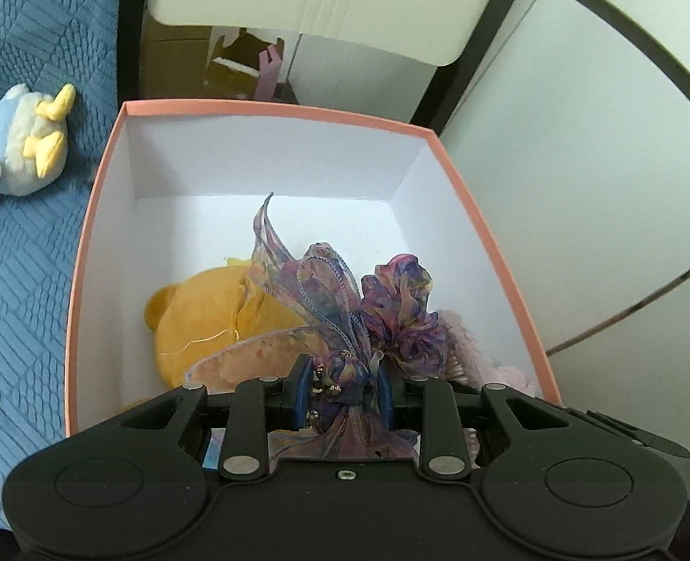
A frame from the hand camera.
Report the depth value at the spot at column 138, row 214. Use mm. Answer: ~299 millimeters
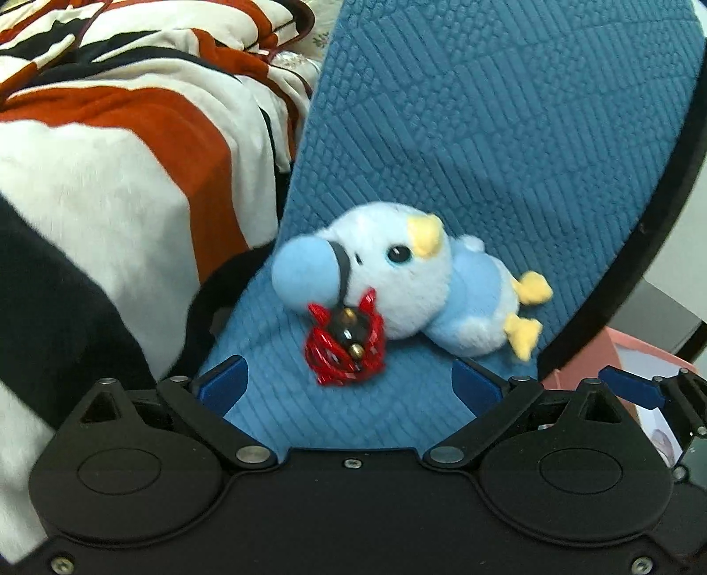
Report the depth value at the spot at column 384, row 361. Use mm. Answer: ~335 millimeters
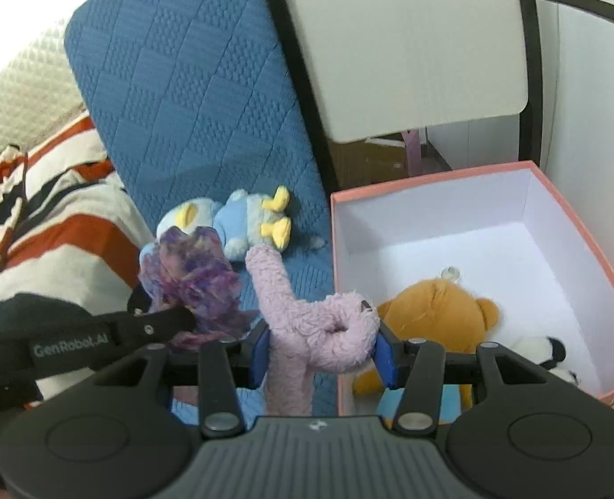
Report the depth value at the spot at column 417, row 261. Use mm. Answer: ~458 millimeters
